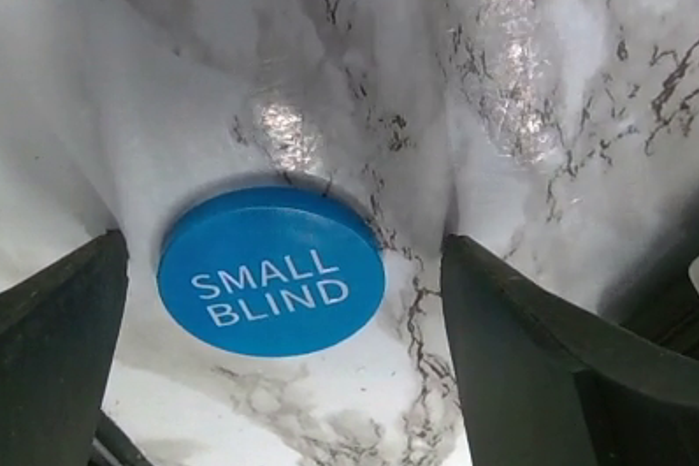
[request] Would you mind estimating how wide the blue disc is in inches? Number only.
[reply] 2
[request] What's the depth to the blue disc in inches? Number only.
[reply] 6
